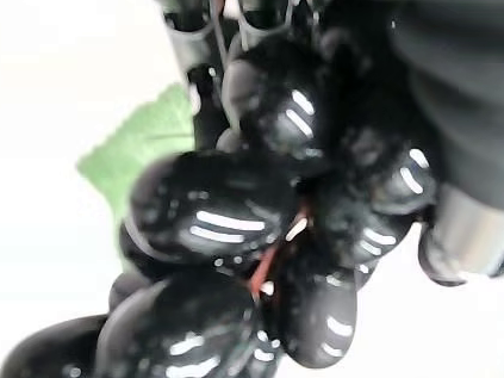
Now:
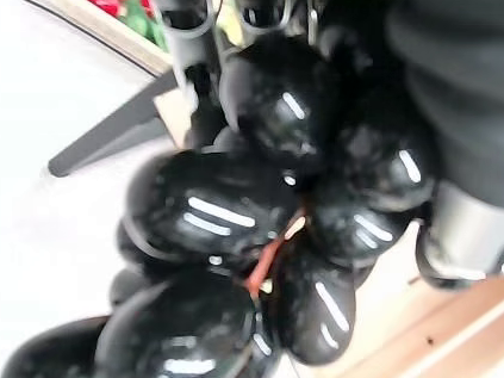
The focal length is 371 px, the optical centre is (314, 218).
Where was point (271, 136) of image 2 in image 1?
moved
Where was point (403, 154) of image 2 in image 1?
moved
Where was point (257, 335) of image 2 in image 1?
on the gripper
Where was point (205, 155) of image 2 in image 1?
on the gripper
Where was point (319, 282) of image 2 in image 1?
moved
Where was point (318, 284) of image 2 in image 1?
moved
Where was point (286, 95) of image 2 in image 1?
moved
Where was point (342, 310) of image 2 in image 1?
moved
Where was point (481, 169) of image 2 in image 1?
on the gripper
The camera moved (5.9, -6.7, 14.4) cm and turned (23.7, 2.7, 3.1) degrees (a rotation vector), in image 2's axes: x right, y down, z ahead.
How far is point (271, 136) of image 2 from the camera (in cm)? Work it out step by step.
In image 1: it moved, so can't triangulate
Estimated depth ≈ 7.8 cm
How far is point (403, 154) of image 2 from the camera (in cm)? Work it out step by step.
In image 1: it moved, so can't triangulate
Estimated depth ≈ 7.0 cm
